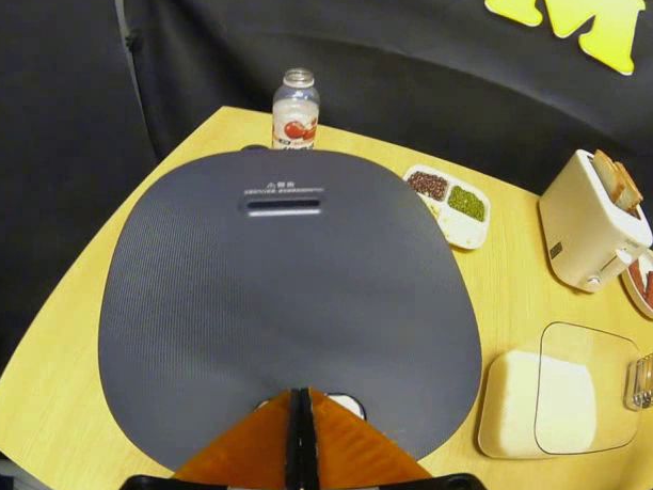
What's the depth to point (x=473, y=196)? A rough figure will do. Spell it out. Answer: Five hundred fifteen millimetres
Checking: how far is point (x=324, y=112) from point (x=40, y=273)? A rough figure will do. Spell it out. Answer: Eight hundred fifty-three millimetres
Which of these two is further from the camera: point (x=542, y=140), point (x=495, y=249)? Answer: Point (x=542, y=140)
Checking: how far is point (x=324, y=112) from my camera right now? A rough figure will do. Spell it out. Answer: Six hundred seventy-eight millimetres
